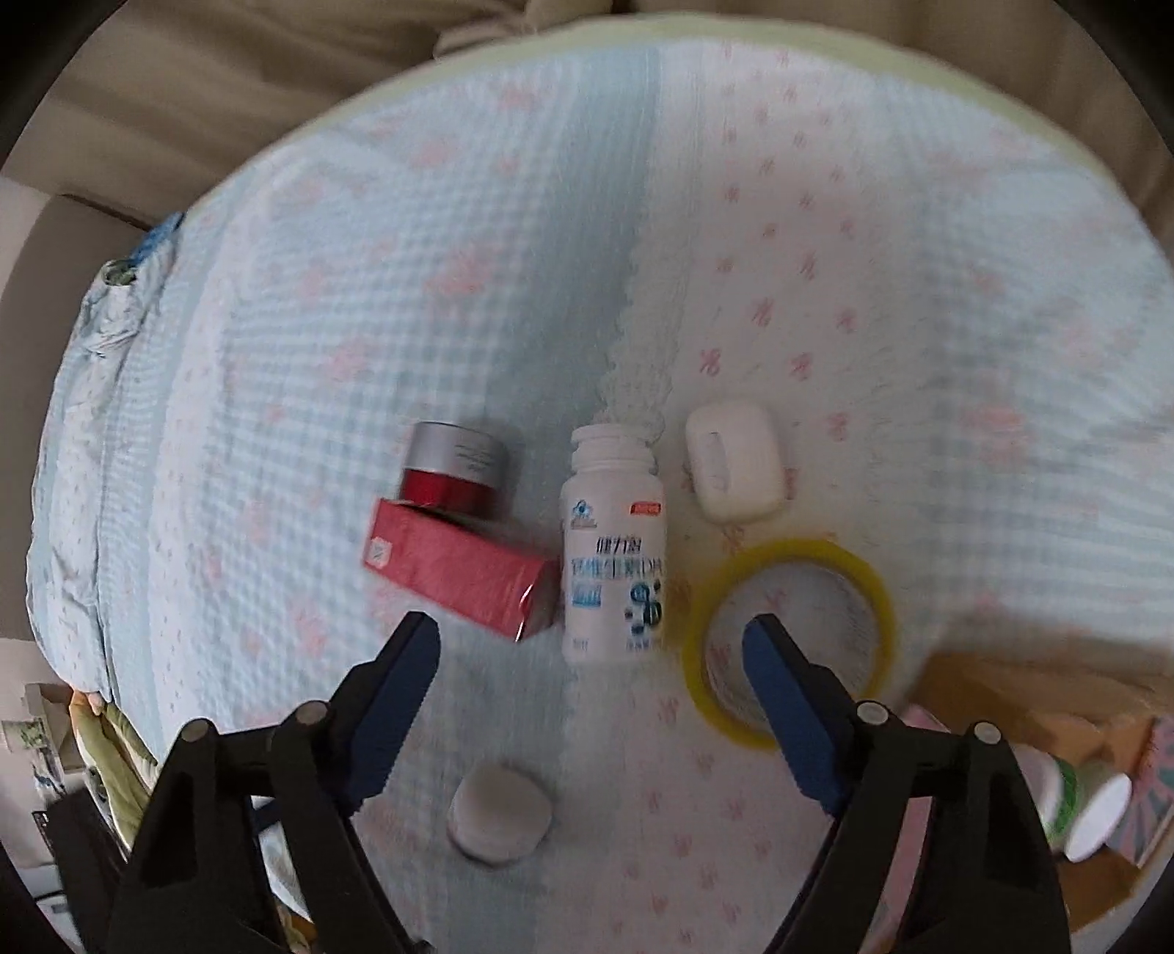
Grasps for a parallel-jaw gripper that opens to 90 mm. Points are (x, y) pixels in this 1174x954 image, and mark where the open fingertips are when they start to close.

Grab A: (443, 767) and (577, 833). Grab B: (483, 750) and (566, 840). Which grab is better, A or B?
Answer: A

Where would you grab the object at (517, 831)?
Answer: [[448, 773], [555, 850]]

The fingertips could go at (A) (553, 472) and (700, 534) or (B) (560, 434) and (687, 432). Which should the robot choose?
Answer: A

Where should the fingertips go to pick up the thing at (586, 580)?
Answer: [[556, 522], [686, 526]]

